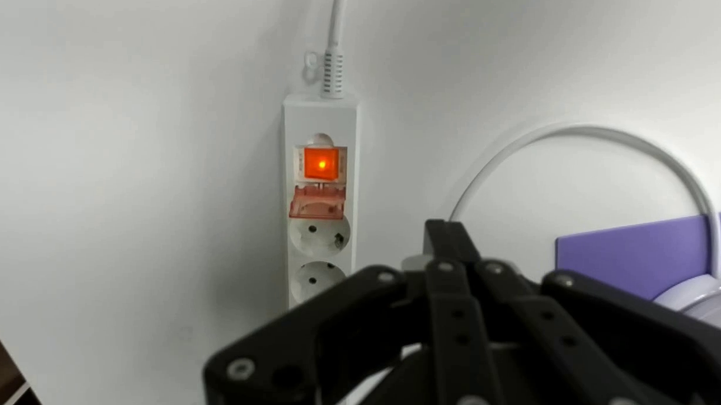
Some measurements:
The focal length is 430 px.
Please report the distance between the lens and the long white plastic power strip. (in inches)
11.9 in
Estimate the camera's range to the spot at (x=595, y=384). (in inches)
2.9 in
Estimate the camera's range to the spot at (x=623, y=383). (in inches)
2.9 in
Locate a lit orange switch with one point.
(x=322, y=163)
